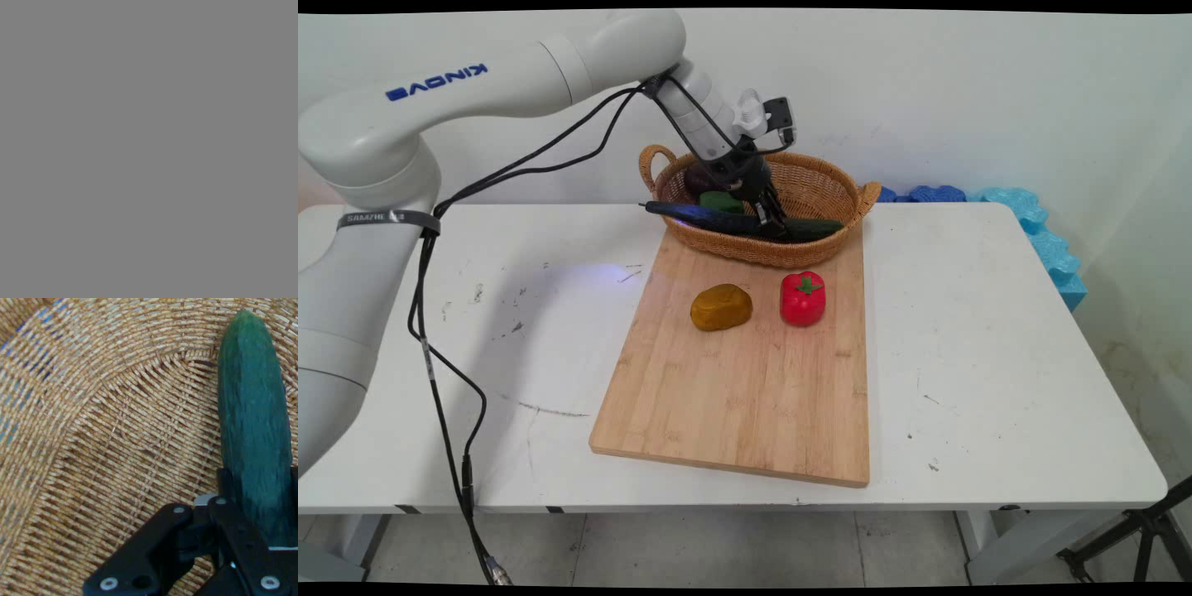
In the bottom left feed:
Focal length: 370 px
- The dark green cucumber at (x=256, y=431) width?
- Around 1.4 inches across.
